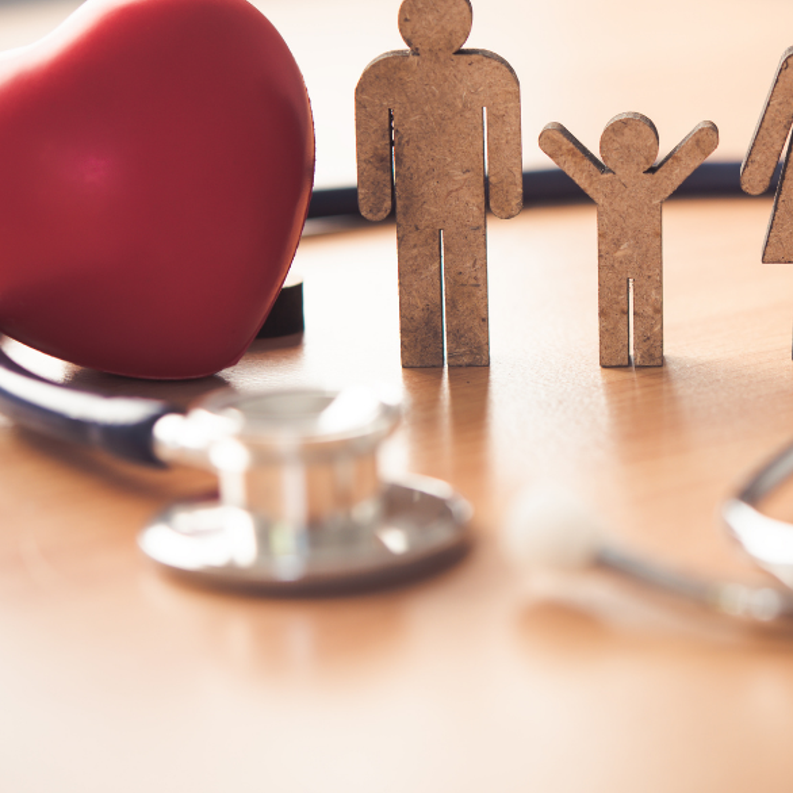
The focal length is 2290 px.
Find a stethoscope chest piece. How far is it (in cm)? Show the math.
Pixel: (301, 497)
Opposite edges: (160, 456), (468, 518)
Size in the image = √((468 − 160)² + (518 − 456)²) = 314 px
Real size ≈ 4.1 cm
Depth = focal length × real size ÷ size in the image = 2290 × 4.1 ÷ 314 = 29.9 cm
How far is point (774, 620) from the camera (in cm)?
28.9
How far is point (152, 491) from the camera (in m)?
0.327
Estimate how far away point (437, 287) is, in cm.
38.1
